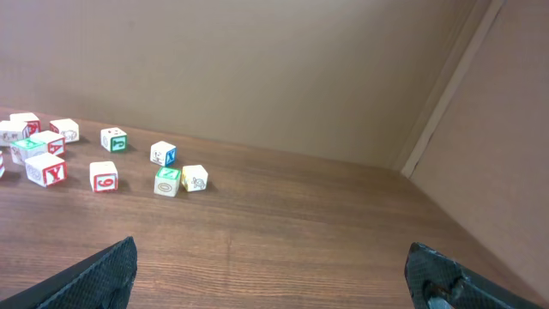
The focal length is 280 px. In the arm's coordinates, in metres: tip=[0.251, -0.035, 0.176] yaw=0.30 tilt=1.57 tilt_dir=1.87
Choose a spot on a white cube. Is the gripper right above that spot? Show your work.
White cube: at (45, 166)
Where the gripper would land: below the picture
Offset right in the picture ~ -0.260 m
Offset up in the picture ~ 0.243 m
Picture right, in the arm's axes = (cos(yaw), sin(yaw)) = (cos(0.30), sin(0.30)) = (0.955, 0.296)
Picture up, in the arm's axes = (-sin(yaw), cos(yaw)) = (-0.296, 0.955)
Move = offset right * picture right + offset up * picture up = -0.260 * (0.955, 0.296) + 0.243 * (-0.296, 0.955) = (-0.320, 0.155) m
Goal = tip + move = (0.251, -0.035) + (-0.320, 0.155) = (-0.069, 0.120) m
Length of the move = sqrt((-0.320)**2 + 0.155**2) = 0.356 m
Lined up (within 0.02 m)? 0.356 >= 0.02, so no
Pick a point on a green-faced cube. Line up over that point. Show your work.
Green-faced cube: at (168, 175)
Where the gripper would land: below the picture
Offset right in the picture ~ -0.114 m
Offset up in the picture ~ 0.281 m
Picture right, in the arm's axes = (cos(yaw), sin(yaw)) = (cos(0.30), sin(0.30)) = (0.955, 0.296)
Picture up, in the arm's axes = (-sin(yaw), cos(yaw)) = (-0.296, 0.955)
Move = offset right * picture right + offset up * picture up = -0.114 * (0.955, 0.296) + 0.281 * (-0.296, 0.955) = (-0.192, 0.235) m
Goal = tip + move = (0.251, -0.035) + (-0.192, 0.235) = (0.059, 0.200) m
Length of the move = sqrt((-0.192)**2 + 0.235**2) = 0.303 m
Already lined up (within 0.02 m)? 0.303 >= 0.02, so no
